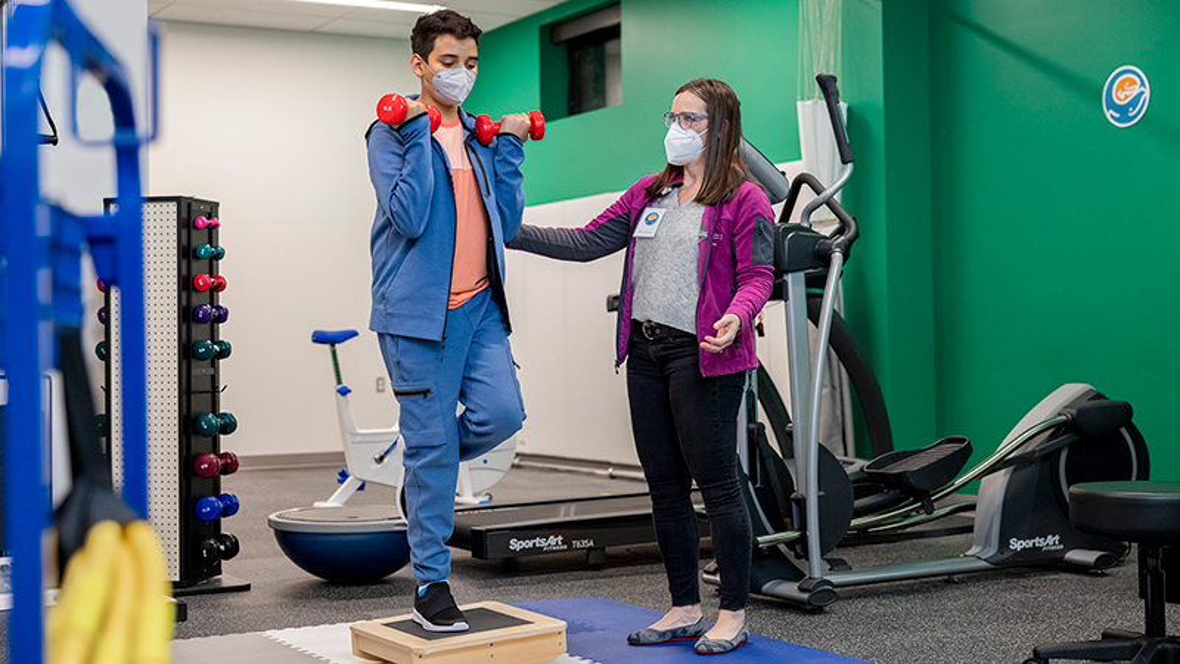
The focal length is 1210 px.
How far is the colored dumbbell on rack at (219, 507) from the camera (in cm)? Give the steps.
Endpoints: (194, 512), (239, 502)
True span: about 15.3 cm
Apparent span = sqrt((239 - 194)^2 + (512 - 502)^2) = 46 px
Depth = focal length * true span / apparent span = 1210 * 15.3 / 46 = 402.5 cm
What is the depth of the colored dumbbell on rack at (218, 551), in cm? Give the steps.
Endpoints: (197, 554), (239, 542)
True span: about 14.7 cm
Apparent span = sqrt((239 - 197)^2 + (554 - 542)^2) = 44 px
Depth = focal length * true span / apparent span = 1210 * 14.7 / 44 = 404.2 cm
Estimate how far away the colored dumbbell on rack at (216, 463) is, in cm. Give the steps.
Endpoints: (193, 468), (239, 461)
True span: about 15.3 cm
Apparent span = sqrt((239 - 193)^2 + (468 - 461)^2) = 47 px
Depth = focal length * true span / apparent span = 1210 * 15.3 / 47 = 393.9 cm
